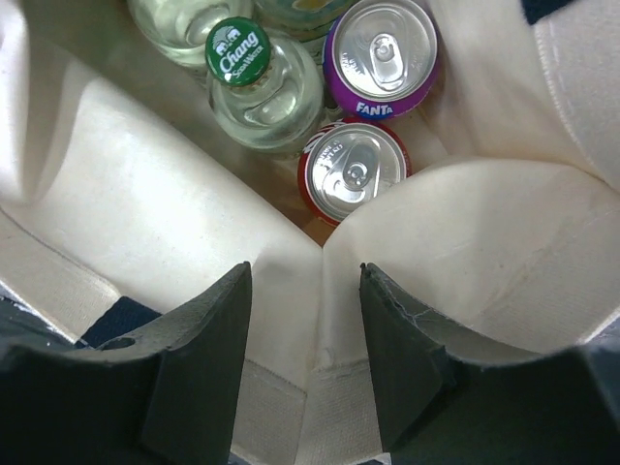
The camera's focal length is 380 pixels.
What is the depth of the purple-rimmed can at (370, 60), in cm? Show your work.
Real span ≈ 5.9 cm
Edge pixels: (324, 60), (437, 60)
Span in pixels = 437 − 324 = 113 px
Depth = focal length × real span / span in pixels = 380 × 5.9 / 113 = 19.8 cm
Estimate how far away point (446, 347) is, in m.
0.073
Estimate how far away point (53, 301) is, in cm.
14.9
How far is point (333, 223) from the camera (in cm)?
21.2
